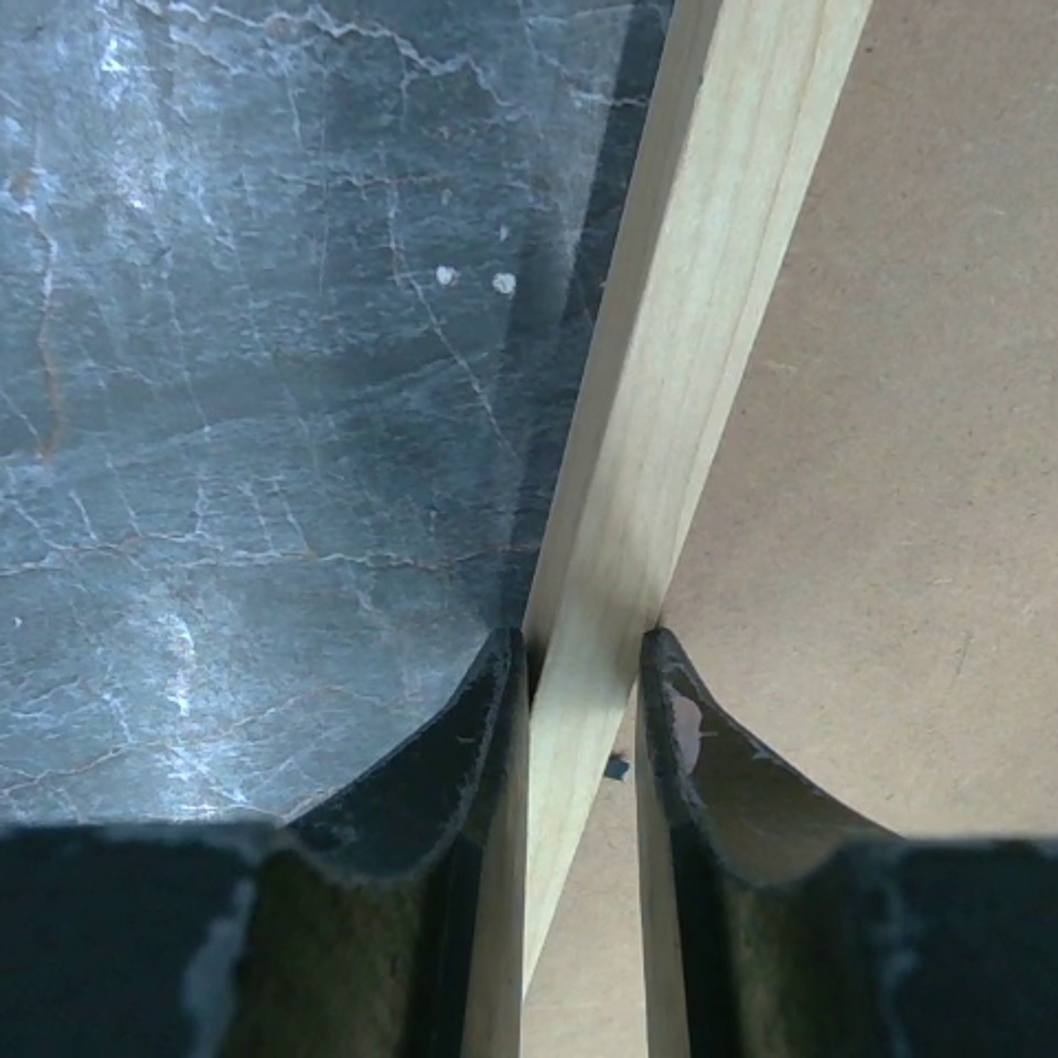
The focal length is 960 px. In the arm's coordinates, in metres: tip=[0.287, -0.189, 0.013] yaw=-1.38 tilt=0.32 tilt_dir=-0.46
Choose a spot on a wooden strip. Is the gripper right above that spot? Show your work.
Wooden strip: at (754, 60)
Spot straight below the gripper: (585, 650)
Error right in the image ≈ 0.017 m
Error up in the image ≈ 0.085 m
Image right, in the arm's axes = (cos(yaw), sin(yaw)) = (cos(-1.38), sin(-1.38)) = (0.190, -0.982)
Image up, in the arm's axes = (-sin(yaw), cos(yaw)) = (0.982, 0.190)
Move = error right · image right + error up · image up = 0.017 · (0.190, -0.982) + 0.085 · (0.982, 0.190) = (0.087, -0.001) m
Goal = tip + move = (0.287, -0.189) + (0.087, -0.001) = (0.374, -0.190) m
Distance to move = √(0.087² + (-0.001)²) = 0.087 m
Lined up (within 0.02 m)? 0.087 ≥ 0.02, so no
